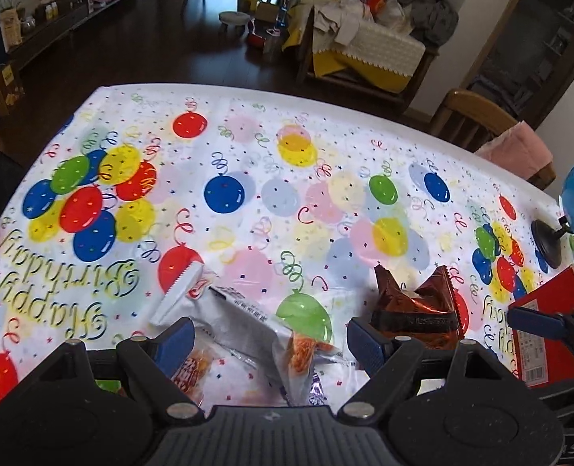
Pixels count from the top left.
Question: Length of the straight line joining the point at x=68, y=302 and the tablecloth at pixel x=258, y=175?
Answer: 214 millimeters.

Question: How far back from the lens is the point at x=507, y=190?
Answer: 443 millimeters.

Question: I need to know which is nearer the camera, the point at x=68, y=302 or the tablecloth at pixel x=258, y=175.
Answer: The point at x=68, y=302.

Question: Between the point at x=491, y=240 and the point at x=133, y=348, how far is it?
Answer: 425 millimeters.

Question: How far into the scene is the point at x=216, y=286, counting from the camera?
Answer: 180 millimeters.

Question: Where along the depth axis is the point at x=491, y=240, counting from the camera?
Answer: 346 millimeters.

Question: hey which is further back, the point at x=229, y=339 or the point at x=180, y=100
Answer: The point at x=180, y=100.

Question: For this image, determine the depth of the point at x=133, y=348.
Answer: 82 millimeters.

